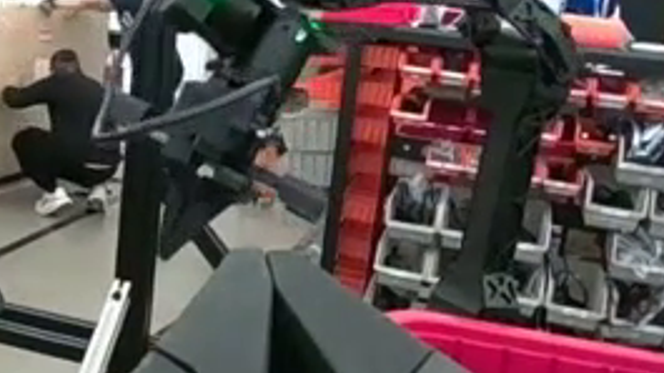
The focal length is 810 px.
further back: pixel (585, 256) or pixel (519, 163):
Pixel (585, 256)
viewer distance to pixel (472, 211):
2.7 feet
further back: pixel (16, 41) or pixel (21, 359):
Pixel (16, 41)
